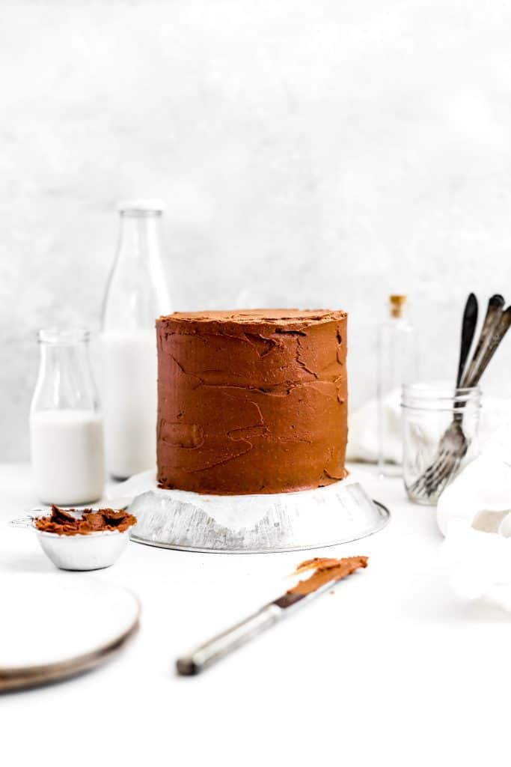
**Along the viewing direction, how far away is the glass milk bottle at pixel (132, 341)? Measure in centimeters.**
141.9 cm.

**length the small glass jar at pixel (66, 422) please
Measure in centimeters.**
16.2 cm.

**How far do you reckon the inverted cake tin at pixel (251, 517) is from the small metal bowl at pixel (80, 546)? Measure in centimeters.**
15.0 cm.

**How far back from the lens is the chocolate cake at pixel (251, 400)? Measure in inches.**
46.5 in.

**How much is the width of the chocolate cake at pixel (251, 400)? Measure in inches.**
6.3 in.

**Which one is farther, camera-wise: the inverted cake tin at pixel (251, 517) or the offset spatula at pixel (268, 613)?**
The inverted cake tin.

